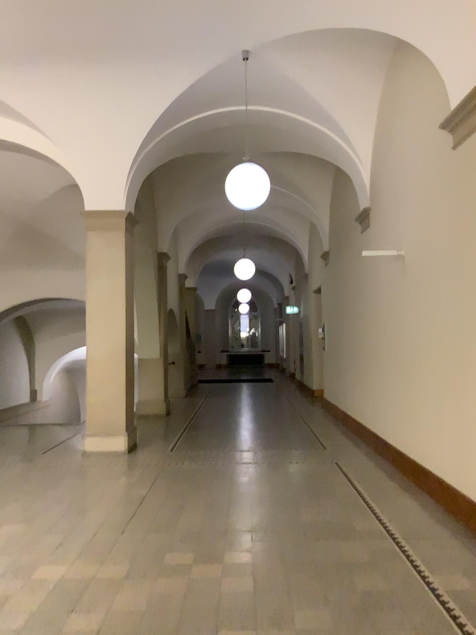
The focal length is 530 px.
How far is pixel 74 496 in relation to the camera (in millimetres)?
4820

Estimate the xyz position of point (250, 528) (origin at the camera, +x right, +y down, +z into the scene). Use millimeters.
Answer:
(103, 1679, 4059)

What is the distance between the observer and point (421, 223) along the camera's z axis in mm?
4984

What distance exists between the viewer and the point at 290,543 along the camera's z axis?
3781 mm

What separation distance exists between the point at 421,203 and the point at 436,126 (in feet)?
2.29

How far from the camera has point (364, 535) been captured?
391cm

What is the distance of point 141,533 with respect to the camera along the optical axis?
398 cm

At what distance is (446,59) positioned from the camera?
4.11 metres

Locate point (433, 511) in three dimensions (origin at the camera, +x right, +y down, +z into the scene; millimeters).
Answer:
(1674, 1703, 4473)

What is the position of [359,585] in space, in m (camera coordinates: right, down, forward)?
(0.73, 1.65, 3.15)

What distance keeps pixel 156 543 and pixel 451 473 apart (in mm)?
2757

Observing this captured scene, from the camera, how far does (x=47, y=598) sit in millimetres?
3018

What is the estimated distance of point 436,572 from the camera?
3.31 m

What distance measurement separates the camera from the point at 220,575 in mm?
3297
